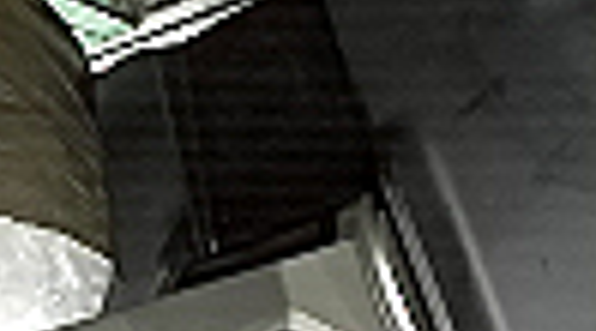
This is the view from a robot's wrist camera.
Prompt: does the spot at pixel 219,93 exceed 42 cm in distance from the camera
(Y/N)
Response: Y

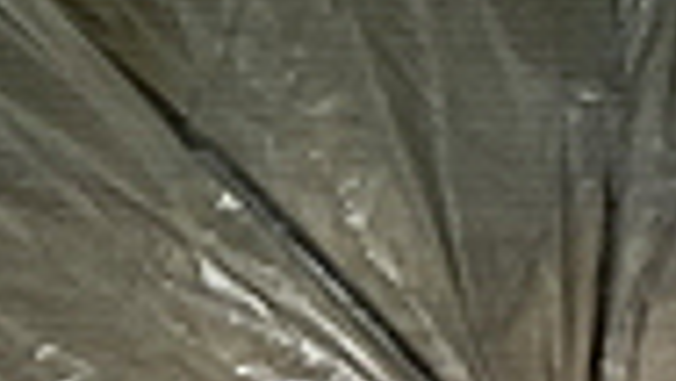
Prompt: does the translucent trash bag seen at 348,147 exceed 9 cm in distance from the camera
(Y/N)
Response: Y

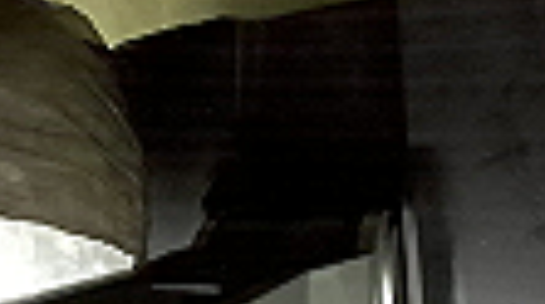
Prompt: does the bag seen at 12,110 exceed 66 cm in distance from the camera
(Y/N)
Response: N

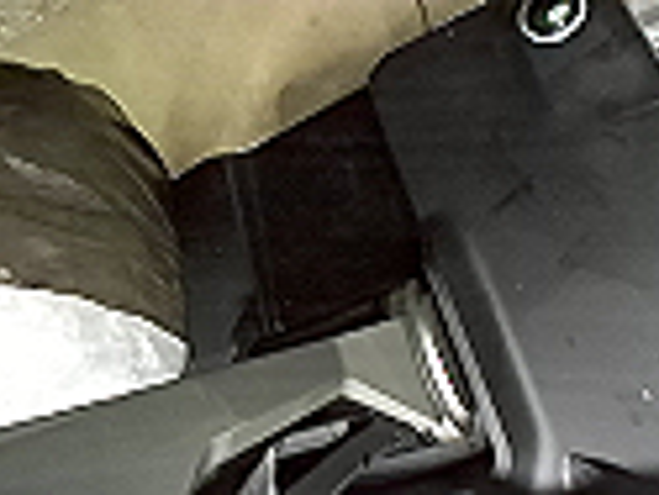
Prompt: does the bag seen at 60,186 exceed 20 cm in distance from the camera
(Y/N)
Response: Y

